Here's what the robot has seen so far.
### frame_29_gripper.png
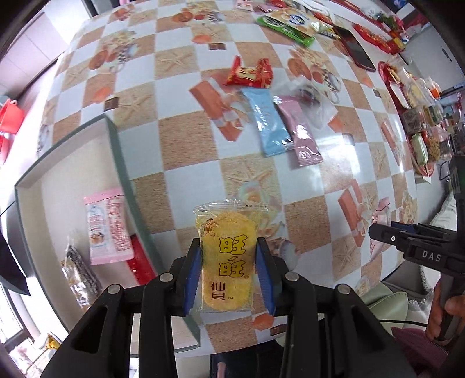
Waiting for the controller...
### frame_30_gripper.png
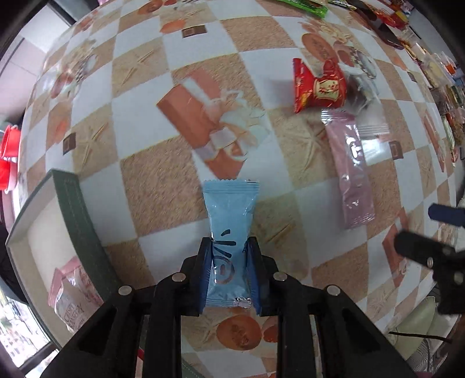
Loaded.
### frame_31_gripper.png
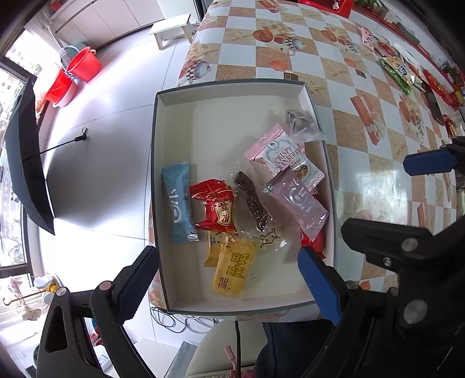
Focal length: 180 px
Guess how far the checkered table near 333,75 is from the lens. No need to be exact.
22 centimetres
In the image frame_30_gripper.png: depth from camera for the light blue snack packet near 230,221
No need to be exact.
11 centimetres
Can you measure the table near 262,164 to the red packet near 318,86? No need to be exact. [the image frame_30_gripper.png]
8 centimetres
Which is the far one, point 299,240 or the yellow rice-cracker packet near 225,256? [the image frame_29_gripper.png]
Point 299,240
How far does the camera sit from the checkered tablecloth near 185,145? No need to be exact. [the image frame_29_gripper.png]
23 centimetres
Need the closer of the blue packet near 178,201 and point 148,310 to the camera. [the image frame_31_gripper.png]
The blue packet near 178,201
